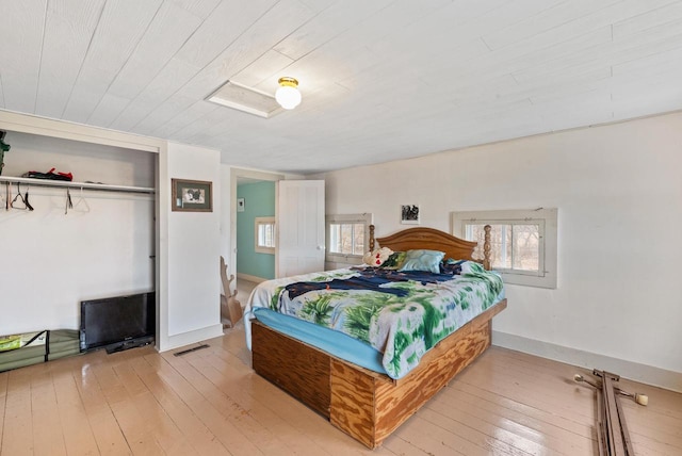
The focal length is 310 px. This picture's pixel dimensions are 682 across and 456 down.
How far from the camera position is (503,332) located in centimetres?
355

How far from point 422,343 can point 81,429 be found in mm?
2354

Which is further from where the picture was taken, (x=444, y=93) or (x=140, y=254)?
(x=140, y=254)

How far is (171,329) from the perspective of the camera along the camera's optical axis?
3490 millimetres

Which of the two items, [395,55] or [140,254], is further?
[140,254]

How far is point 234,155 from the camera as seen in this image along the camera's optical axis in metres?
4.12

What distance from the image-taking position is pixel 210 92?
2.22m

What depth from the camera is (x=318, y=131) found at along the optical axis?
3.15m

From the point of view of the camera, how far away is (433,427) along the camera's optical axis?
212cm

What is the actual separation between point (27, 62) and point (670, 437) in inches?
184

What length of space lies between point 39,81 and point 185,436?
2.54 meters

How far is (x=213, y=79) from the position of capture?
2.02 meters

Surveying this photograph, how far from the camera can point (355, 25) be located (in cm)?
147

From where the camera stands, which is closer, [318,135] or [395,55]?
[395,55]

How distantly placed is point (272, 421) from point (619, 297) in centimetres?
322

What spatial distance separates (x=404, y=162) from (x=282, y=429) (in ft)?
11.6

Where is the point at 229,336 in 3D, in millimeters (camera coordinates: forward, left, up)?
(3885, 1400, -1360)

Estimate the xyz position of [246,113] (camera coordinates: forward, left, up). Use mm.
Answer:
(2621, 800, 972)

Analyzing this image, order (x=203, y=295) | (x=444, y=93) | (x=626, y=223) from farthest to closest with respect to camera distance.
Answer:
1. (x=203, y=295)
2. (x=626, y=223)
3. (x=444, y=93)

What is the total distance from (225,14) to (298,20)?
1.08 ft

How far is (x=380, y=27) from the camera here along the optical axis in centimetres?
149

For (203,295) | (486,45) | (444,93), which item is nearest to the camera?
(486,45)

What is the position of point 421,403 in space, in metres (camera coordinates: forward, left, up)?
(2.28, -0.59, -1.29)
